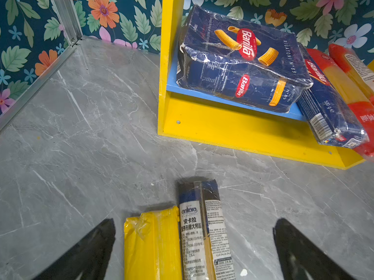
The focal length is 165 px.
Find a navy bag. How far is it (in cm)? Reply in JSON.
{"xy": [199, 228], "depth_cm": 27.0}
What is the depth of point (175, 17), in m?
0.225
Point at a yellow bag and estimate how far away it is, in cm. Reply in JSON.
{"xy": [152, 245], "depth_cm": 24.8}
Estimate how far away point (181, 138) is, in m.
0.390
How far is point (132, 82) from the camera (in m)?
0.461
